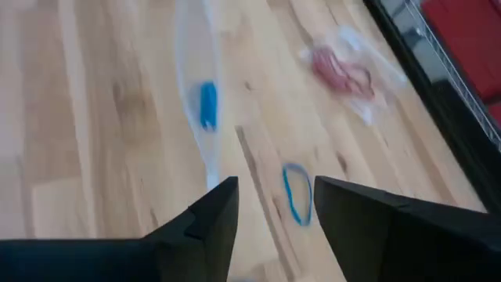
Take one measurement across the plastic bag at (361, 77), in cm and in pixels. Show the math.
Physical size ~ 15.9 cm
Endpoints: (322, 40), (389, 103)
Size in pixels = sqrt((389 - 322)**2 + (103 - 40)**2) = 92 px
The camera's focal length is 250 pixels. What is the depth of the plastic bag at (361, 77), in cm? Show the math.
Depth = focal length * physical size / size in pixels = 250 * 15.9 / 92 = 43.2 cm
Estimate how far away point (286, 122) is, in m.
0.357
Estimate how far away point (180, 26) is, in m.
0.369
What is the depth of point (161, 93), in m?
0.321
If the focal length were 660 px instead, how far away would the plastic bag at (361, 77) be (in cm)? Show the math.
Depth = focal length * physical size / size in pixels = 660 * 15.9 / 92 = 114.1 cm
